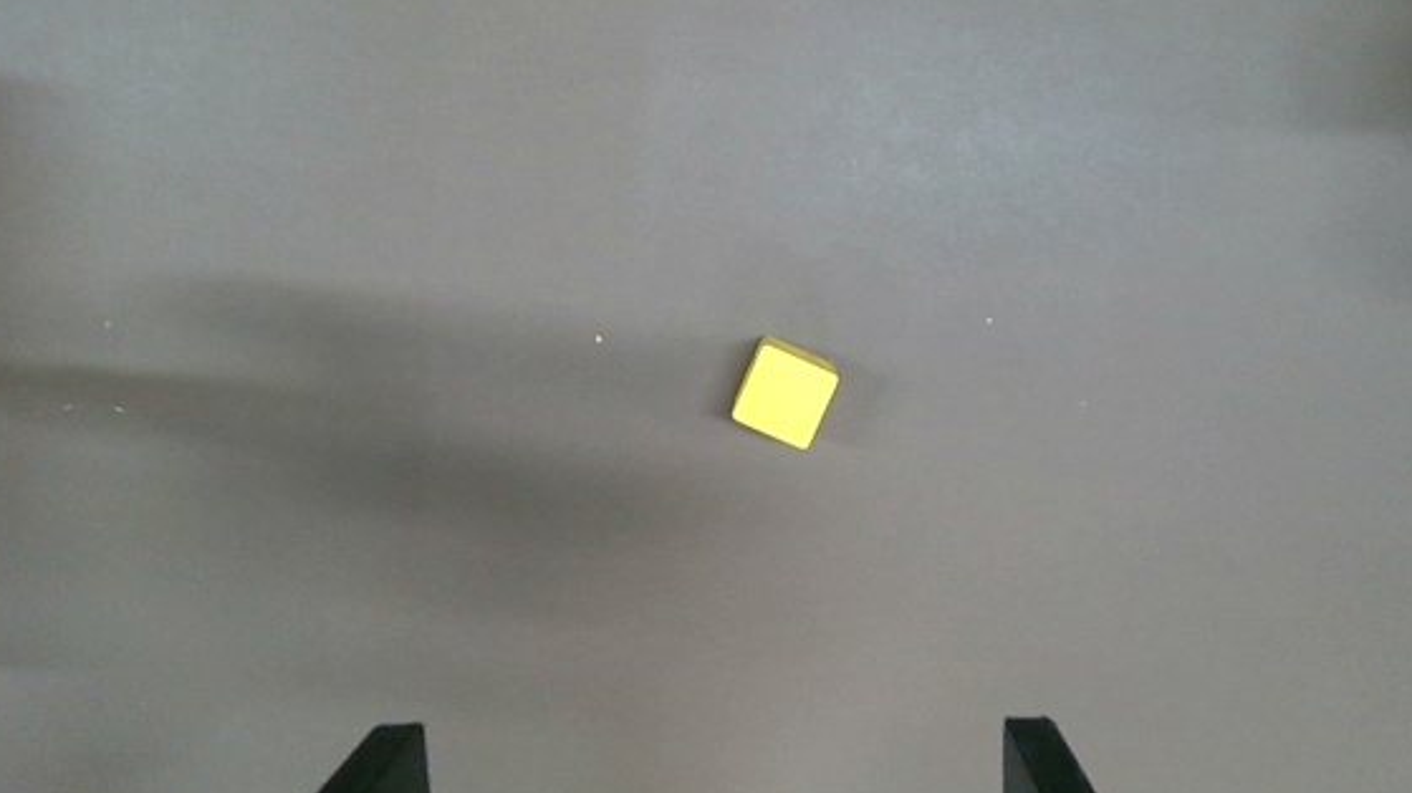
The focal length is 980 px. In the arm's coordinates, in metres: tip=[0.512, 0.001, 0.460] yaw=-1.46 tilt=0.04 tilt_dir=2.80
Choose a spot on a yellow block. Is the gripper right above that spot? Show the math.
Yellow block: at (789, 385)
Spot straight below the gripper: (770, 375)
Error right in the picture ≈ 0.010 m
Error up in the picture ≈ -0.005 m
Picture right, in the arm's axes = (cos(yaw), sin(yaw)) = (cos(-1.46), sin(-1.46)) = (0.111, -0.994)
Picture up, in the arm's axes = (-sin(yaw), cos(yaw)) = (0.994, 0.111)
Move = error right × picture right + error up × picture up = 0.010 × (0.111, -0.994) + (-0.005) × (0.994, 0.111) = (-0.004, -0.010) m
Target = tip + move = (0.512, 0.001) + (-0.004, -0.010) = (0.508, -0.009) m
Distance to move = √((-0.004)² + (-0.010)²) = 0.011 m
Lined up (within 0.02 m)? 0.011 < 0.02, so yes
